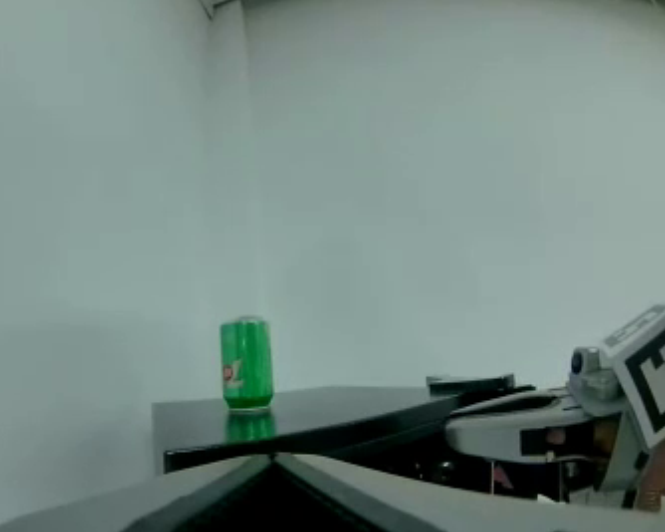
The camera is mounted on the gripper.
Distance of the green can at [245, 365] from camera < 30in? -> Yes.
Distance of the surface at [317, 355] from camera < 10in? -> No.
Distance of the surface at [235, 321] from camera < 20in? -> Yes.
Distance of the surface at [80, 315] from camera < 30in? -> Yes.
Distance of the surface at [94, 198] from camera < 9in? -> No.
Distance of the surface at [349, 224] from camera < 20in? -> No.
